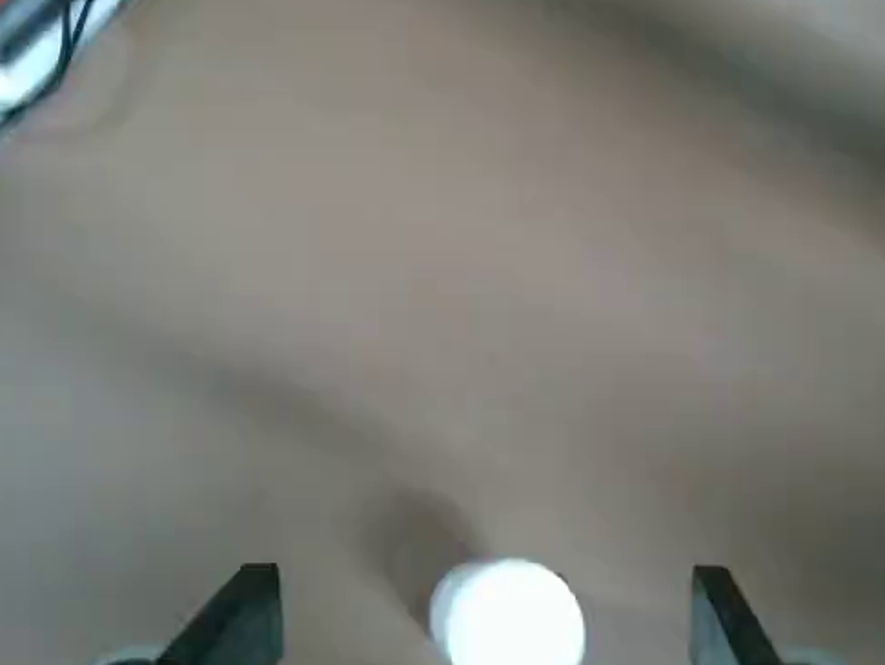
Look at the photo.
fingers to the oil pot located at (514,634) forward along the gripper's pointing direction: 13 centimetres.
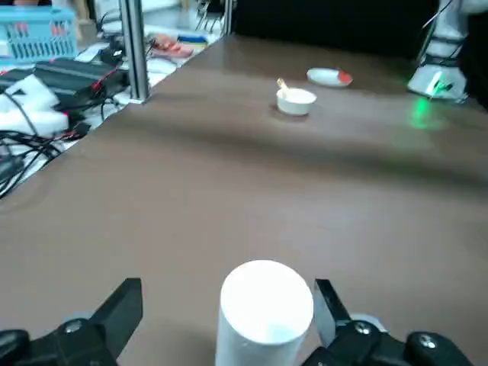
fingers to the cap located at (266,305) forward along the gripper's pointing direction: 2 centimetres.
